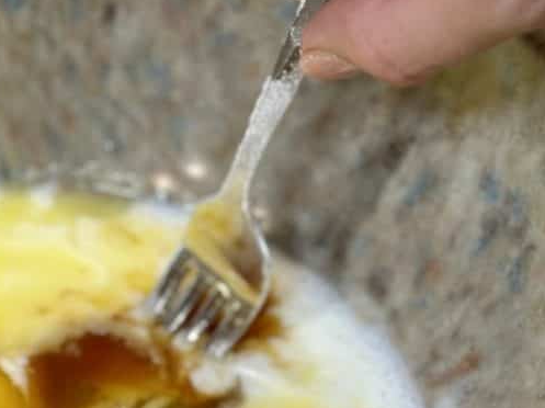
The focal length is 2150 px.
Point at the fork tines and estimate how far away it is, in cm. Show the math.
Location: (197, 305)
Endpoints: (166, 270), (234, 343)
Apparent span = √((234 − 166)² + (343 − 270)²) = 100 px
Physical span ≈ 2.5 cm
Distance = focal length × physical span ÷ apparent span = 2150 × 2.5 ÷ 100 = 53.8 cm
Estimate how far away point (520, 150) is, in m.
0.489
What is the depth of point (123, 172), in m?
0.567
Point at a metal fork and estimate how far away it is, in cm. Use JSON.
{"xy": [226, 222], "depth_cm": 52.7}
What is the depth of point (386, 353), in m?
0.529
